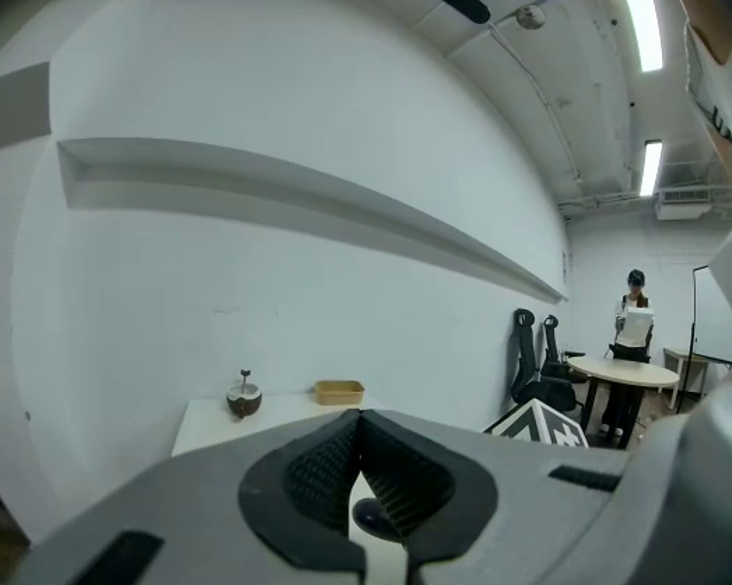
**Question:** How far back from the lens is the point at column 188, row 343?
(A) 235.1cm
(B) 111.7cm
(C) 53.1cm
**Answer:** (C)

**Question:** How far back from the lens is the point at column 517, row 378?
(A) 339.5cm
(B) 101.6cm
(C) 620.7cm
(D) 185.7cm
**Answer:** (D)

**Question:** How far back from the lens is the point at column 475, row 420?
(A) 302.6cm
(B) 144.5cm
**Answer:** (B)

